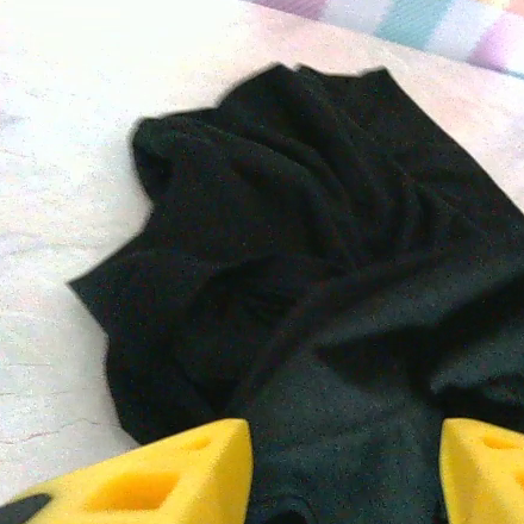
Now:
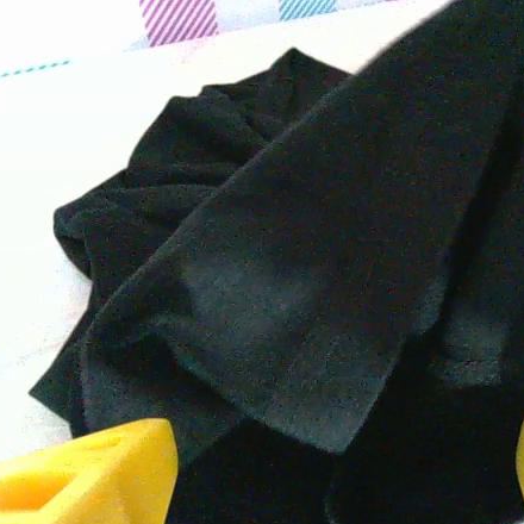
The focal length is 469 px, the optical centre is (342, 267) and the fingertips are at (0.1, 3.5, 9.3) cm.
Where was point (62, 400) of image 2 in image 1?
[106, 310]
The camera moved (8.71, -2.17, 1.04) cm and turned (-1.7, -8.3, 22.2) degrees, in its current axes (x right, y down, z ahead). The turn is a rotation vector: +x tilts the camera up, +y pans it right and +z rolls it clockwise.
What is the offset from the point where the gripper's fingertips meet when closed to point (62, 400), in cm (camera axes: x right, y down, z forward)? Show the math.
Match in image 1: (106, 310)
Lens distortion: small
Corrected for the turn = (106, 310) rotated by (1.7, 8.3, -22.2) degrees = (214, 363)
Parallax in x = 214 − 62 = 152 px
Pixels from centre = 214 − 342 = -128 px
Depth = (focal length × move right − pixels from centre × move ahead) ÷ parallax = (469 × 8.71 − (-128) × 1.04) ÷ 152 = (4084.99 − (-133.12)) ÷ 152 = 4218.11 ÷ 152 = 27.8 cm
Right of the camera ≈ -16.8 cm
Down from the camera ≈ 8.0 cm
From the fingertips = (right, down, depth) − fingertips = (-16.8, 8.0, 27.8) − (0.1, 3.5, 9.3) = (-16.9, 4.5, 18.5) cm
Would the fingertips close on that exact spot? no
